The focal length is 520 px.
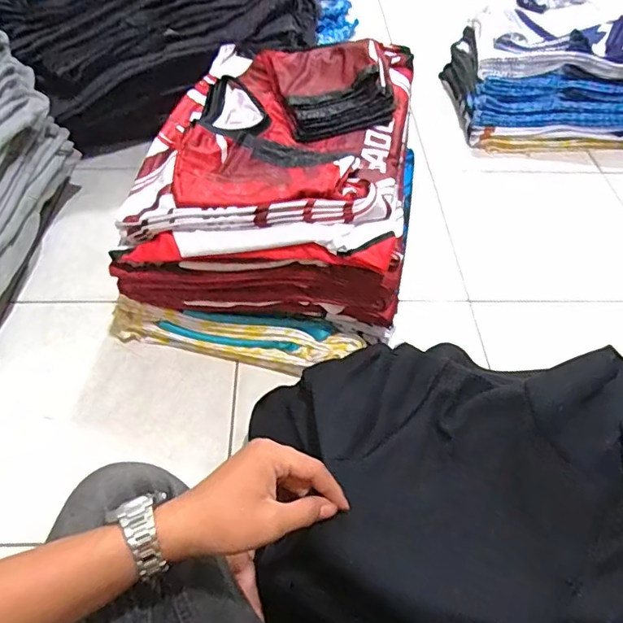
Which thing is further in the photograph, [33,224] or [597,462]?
[33,224]

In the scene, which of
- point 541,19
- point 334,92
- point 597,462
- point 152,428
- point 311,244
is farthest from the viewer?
point 541,19

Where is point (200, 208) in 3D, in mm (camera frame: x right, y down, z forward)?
(-139, -129, 652)

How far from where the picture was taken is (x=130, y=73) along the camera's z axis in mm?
984

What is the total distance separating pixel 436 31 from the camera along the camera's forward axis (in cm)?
154.3

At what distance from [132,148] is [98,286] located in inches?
13.15

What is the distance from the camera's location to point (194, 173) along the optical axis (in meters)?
0.71

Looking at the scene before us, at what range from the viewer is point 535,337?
881 mm

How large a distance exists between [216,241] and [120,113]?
1.774 ft

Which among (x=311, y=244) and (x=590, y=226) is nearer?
(x=311, y=244)

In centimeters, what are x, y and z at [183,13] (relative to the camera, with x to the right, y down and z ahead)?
(-23.5, -54.7, 95.5)

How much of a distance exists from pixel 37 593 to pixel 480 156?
1.17 meters

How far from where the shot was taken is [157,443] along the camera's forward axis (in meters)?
0.72

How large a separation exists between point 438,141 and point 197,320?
75.4 centimetres

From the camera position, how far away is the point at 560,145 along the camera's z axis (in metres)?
1.20

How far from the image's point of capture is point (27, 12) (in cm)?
87.0

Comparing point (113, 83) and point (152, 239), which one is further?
point (113, 83)

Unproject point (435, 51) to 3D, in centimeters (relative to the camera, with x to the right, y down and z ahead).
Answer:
(34.8, -72.8, 145.8)

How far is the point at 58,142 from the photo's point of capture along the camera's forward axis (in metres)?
0.93

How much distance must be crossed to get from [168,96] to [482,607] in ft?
3.31

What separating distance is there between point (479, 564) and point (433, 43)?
56.14 inches

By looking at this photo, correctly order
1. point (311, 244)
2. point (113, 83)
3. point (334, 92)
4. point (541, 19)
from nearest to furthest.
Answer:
point (311, 244) → point (334, 92) → point (113, 83) → point (541, 19)

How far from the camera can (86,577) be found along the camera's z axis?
339 mm
